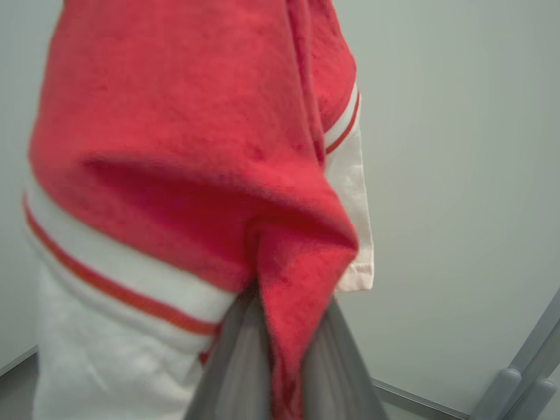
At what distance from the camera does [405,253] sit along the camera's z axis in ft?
1.84

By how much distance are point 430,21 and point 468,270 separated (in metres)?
0.43

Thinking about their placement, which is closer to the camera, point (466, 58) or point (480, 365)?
point (466, 58)

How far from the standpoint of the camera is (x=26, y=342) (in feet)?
1.87

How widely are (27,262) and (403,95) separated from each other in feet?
2.49

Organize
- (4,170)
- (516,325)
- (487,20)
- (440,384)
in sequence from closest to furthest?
1. (487,20)
2. (4,170)
3. (516,325)
4. (440,384)

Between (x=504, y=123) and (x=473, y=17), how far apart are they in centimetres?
16.7

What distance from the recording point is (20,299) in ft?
1.76

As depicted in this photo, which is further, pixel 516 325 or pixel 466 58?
pixel 516 325

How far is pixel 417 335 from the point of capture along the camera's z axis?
0.60 metres

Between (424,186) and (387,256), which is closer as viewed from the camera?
(424,186)

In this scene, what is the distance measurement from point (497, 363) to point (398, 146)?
18.73 inches

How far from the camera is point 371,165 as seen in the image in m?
0.53

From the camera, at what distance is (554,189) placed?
451 millimetres

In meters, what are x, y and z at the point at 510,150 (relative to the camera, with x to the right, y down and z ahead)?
(0.369, -0.096, 0.454)

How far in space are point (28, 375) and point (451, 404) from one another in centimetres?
93.8

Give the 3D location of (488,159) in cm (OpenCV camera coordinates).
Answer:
(34.2, -8.3, 46.9)

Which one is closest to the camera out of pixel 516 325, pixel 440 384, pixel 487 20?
pixel 487 20

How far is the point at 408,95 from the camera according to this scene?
0.47 meters

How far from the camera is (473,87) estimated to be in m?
0.44

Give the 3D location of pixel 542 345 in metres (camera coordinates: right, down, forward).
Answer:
(0.491, 0.254, 0.521)

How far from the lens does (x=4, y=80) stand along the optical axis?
422mm

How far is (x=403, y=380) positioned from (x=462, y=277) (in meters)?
0.28
